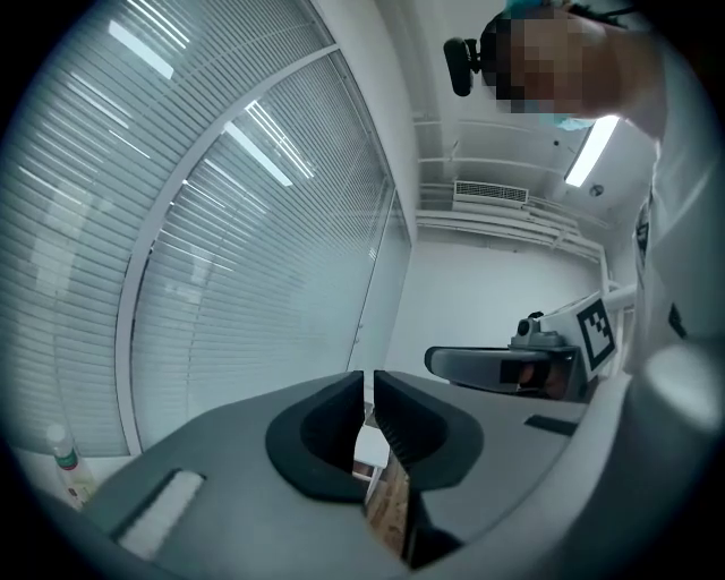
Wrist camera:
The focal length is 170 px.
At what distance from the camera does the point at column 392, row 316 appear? 6.4ft
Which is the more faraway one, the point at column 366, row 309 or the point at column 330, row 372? the point at column 366, row 309
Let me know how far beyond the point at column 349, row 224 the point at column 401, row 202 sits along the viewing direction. 2.1ft
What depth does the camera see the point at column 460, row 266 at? 7.2ft
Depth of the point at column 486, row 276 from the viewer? 6.8ft
